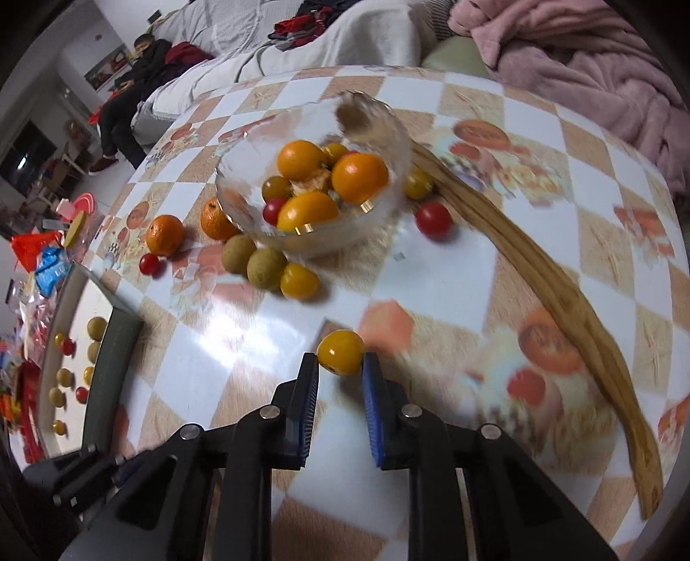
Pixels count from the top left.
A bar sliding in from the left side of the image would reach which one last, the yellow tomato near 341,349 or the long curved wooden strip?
the long curved wooden strip
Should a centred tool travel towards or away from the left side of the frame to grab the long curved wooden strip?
away from
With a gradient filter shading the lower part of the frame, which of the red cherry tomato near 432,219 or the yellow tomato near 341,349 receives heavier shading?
the yellow tomato
